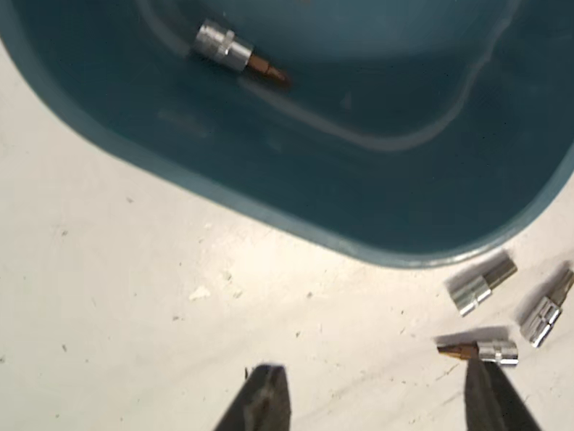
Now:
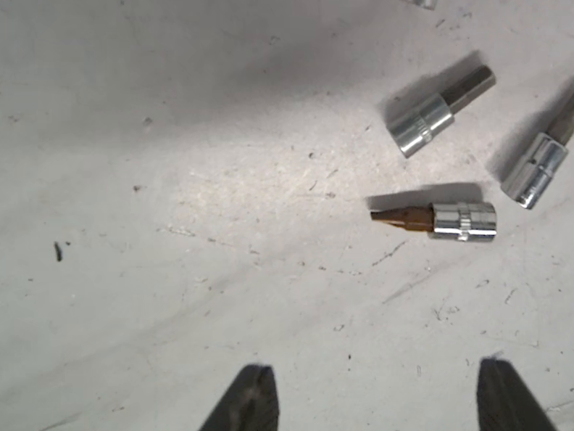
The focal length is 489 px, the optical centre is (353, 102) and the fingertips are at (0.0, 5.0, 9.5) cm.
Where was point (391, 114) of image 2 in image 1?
[452, 288]
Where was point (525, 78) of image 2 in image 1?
[534, 263]
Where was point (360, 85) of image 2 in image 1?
[434, 270]
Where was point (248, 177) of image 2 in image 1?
[364, 326]
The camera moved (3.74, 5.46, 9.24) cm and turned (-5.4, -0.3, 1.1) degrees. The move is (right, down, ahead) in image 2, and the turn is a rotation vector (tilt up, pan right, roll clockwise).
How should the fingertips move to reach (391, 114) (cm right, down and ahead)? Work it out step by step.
Same point in image 1: (452, 288)
Lens distortion: small, but non-square pixels can throw off triangulation
Estimated depth ≈ 14.1 cm
Right of the camera = (x - centre x) · depth / focal length = (391 - 353) · 14.1 / 489 = 1.1 cm
Down from the camera = (y - centre y) · depth / focal length = (114 - 102) · 14.1 / 489 = 0.3 cm
From the fingertips = (right, down, depth) - fingertips = (1.1, 0.3, 14.1) - (0.0, 5.0, 9.5) = (1.1, -4.7, 4.6) cm
Would the fingertips close on that exact spot? no
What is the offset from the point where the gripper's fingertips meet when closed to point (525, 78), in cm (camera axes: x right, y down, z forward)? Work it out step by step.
Same point in image 1: (534, 263)
Lens distortion: small, but non-square pixels can throw off triangulation
Estimated depth ≈ 14.5 cm
Right of the camera = (x - centre x) · depth / focal length = (525 - 353) · 14.5 / 489 = 5.1 cm
Down from the camera = (y - centre y) · depth / focal length = (78 - 102) · 14.5 / 489 = -0.7 cm
From the fingertips = (right, down, depth) - fingertips = (5.1, -0.7, 14.5) - (0.0, 5.0, 9.5) = (5.1, -5.7, 5.0) cm
Would the fingertips close on that exact spot? no
